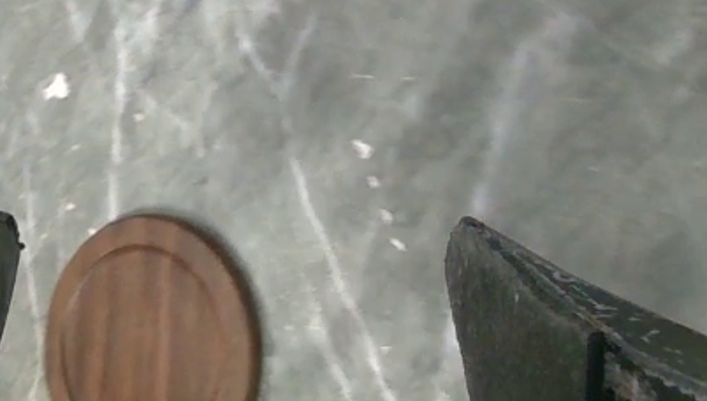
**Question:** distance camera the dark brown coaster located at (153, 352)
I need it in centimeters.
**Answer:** Somewhere near 25.0 centimeters.

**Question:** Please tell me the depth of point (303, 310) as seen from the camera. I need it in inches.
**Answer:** 9.2 inches or so.

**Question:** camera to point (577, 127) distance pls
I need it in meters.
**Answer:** I'd estimate 0.205 meters.

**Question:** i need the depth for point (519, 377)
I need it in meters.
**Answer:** Close to 0.113 meters.

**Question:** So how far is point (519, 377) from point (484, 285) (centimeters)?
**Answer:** 2.0 centimeters or so.

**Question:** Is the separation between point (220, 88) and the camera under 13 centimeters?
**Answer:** no

